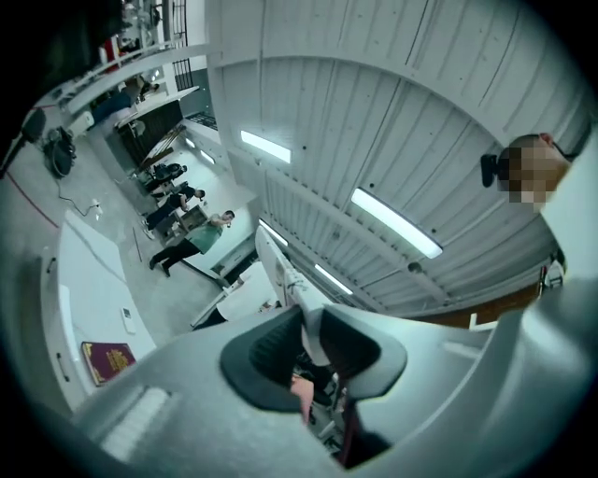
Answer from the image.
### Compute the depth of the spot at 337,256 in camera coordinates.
Roughly 136.8 inches from the viewpoint.

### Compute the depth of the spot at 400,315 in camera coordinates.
Roughly 102.4 inches from the viewpoint.

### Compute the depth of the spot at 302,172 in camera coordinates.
Roughly 93.0 inches from the viewpoint.

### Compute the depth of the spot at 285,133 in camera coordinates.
Roughly 78.2 inches from the viewpoint.

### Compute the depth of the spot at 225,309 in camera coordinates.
Roughly 42.7 inches from the viewpoint.

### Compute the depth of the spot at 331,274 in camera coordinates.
Roughly 141.6 inches from the viewpoint.

